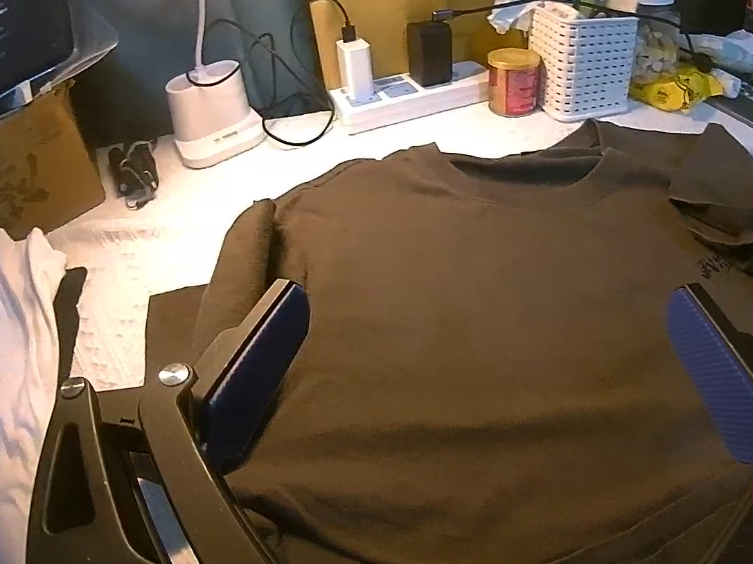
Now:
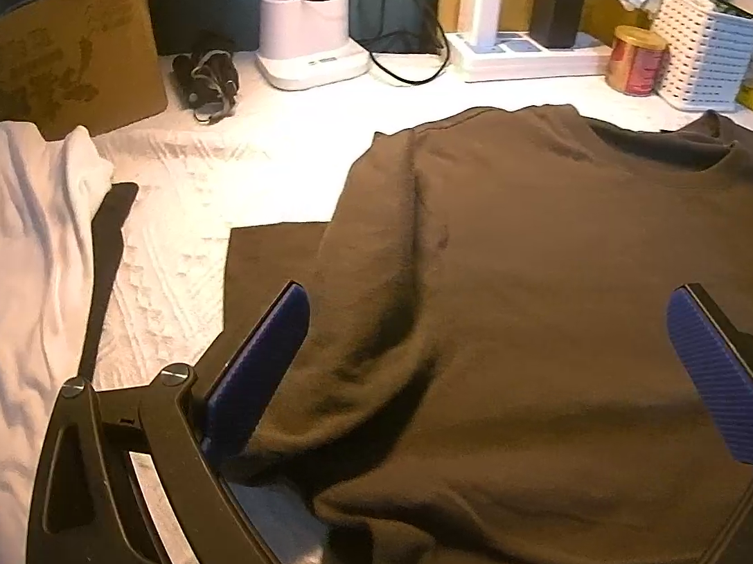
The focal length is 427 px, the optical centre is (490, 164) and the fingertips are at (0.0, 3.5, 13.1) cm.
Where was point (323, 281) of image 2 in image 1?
[198, 332]
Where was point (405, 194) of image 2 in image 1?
[256, 259]
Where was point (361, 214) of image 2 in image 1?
[225, 278]
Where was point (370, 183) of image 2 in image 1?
[232, 251]
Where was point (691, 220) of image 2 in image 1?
[563, 237]
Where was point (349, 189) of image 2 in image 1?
[221, 257]
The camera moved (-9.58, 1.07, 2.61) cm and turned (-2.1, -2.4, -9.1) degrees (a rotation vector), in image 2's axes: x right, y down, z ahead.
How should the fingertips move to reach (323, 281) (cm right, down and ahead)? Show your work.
Match in image 1: (198, 332)
Lens distortion: too large to triangulate
Estimated depth ≈ 16.8 cm
Right of the camera ≈ -7.2 cm
Down from the camera ≈ 5.0 cm
Offset = (right, down, depth) - fingertips = (-7.2, 5.0, 16.8) - (0.0, 3.5, 13.1) = (-7.2, 1.5, 3.7) cm
Would closing now pinch that exact spot? no
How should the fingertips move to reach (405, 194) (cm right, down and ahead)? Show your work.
Match in image 1: (256, 259)
Lens distortion: too large to triangulate
Estimated depth ≈ 21.1 cm
Right of the camera = (x - centre x) · depth / focal length = (405 - 490) · 21.1 / 427 = -4.2 cm
Down from the camera = (y - centre y) · depth / focal length = (194 - 164) · 21.1 / 427 = 1.5 cm
Offset = (right, down, depth) - fingertips = (-4.2, 1.5, 21.1) - (0.0, 3.5, 13.1) = (-4.2, -2.0, 8.0) cm
Would closing now pinch that exact spot? no
